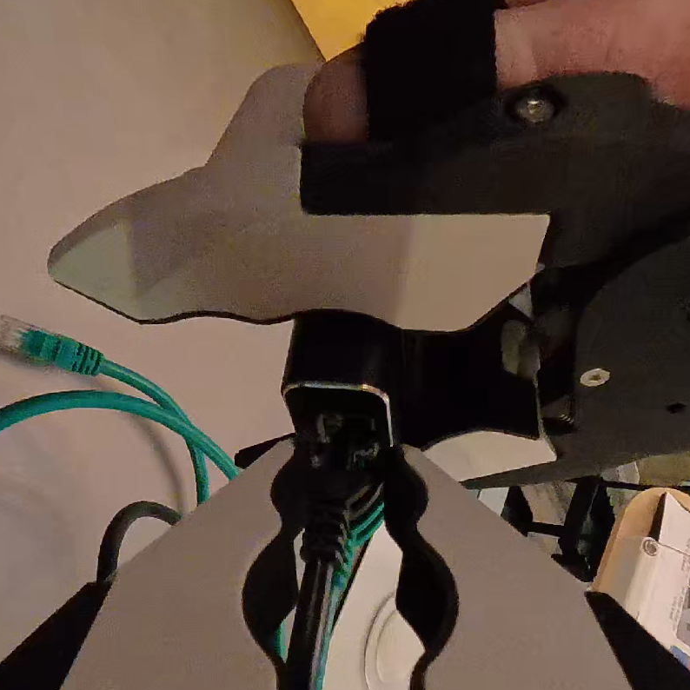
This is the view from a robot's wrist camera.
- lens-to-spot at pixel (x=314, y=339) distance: 140 mm
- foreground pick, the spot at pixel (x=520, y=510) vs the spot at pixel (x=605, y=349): the spot at pixel (x=605, y=349)
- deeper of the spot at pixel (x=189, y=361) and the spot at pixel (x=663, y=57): the spot at pixel (x=189, y=361)
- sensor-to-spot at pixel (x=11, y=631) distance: 266 mm
